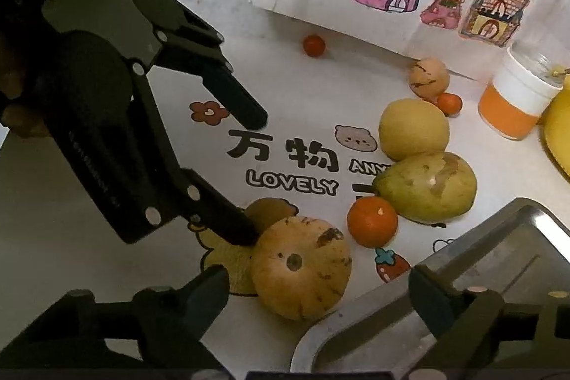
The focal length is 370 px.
Q1. Rotating the image by a full turn, which half holds the greenish fruit at column 429, row 188, right or left?
A. left
B. right
A1. B

Q2. Put a dot at the midpoint of the yellow fruit at column 413, row 125 and the tan round fruit at column 300, row 269: is the tan round fruit at column 300, row 269 to the dot's right or left?
A. left
B. right
A2. A

Q3. Suppose someone exchanges the positions of the yellow fruit at column 413, row 125 and the tan round fruit at column 300, row 269; where would the tan round fruit at column 300, row 269 sit relative to the yellow fruit at column 413, row 125 in the photo, right or left?
A. right
B. left
A3. A

Q4. Cropping away the upper part of the picture bit by bit, which of the yellow fruit at column 413, row 125 or the greenish fruit at column 429, row 188 is the last to remain?
A. the yellow fruit
B. the greenish fruit
A4. B

